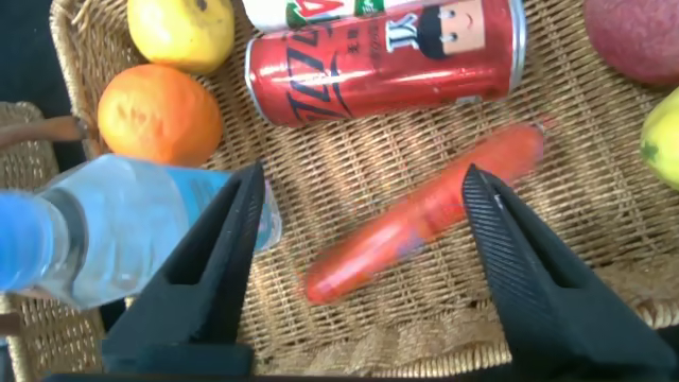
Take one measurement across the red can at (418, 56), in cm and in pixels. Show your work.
True span ~ 14.9 cm
Edge pixels: (246, 80), (525, 42)
Span in the image = sqrt((525 - 246)**2 + (80 - 42)**2) = 282 px
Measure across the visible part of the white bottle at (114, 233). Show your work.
True span ~ 5.8 cm
Edge pixels: (114, 156), (114, 299)
Span in the image = 299 - 156 = 143 px
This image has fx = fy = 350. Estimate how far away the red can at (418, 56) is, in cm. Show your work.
Depth = focal length * true span / span in the image = 350 * 14.9 / 282 = 18.5 cm
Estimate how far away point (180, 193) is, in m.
0.15
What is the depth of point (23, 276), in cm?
10.6
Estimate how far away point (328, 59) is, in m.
0.19
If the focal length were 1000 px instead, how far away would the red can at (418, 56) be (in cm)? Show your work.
Depth = focal length * true span / span in the image = 1000 * 14.9 / 282 = 52.8 cm
